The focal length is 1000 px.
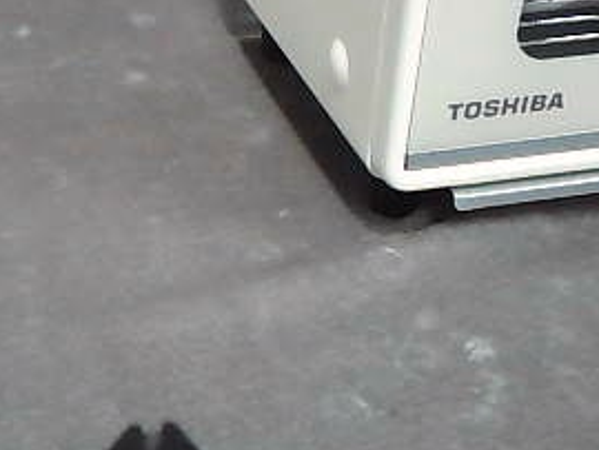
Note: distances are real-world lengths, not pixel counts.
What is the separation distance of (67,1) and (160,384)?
32.2cm

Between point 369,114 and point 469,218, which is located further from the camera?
point 469,218

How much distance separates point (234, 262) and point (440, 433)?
9.9cm

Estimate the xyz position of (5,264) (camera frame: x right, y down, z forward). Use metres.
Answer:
(-0.104, 0.014, 0.349)

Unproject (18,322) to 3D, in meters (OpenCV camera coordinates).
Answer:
(-0.092, 0.032, 0.324)

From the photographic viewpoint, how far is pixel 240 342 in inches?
12.72

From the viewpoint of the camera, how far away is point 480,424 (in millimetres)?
301

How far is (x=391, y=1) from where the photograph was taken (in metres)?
0.324

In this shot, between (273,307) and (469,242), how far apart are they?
8.2 cm

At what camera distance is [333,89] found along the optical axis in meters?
0.381

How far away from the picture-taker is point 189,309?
335 mm

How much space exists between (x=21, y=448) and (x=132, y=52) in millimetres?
275

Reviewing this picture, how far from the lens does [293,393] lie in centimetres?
30.5

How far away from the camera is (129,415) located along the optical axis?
0.958 ft

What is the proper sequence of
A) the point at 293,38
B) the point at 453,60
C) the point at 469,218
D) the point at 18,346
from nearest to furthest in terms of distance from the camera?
the point at 18,346
the point at 453,60
the point at 469,218
the point at 293,38

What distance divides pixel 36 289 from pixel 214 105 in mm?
154

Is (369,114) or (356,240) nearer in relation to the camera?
(369,114)

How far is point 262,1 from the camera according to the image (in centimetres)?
45.5

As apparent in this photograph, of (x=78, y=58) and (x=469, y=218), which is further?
(x=78, y=58)

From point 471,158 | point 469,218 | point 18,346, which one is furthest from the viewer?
point 469,218

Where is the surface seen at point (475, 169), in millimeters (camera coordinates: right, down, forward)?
(60, -19, 360)

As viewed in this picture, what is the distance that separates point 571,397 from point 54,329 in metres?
0.160

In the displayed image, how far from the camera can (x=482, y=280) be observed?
360mm
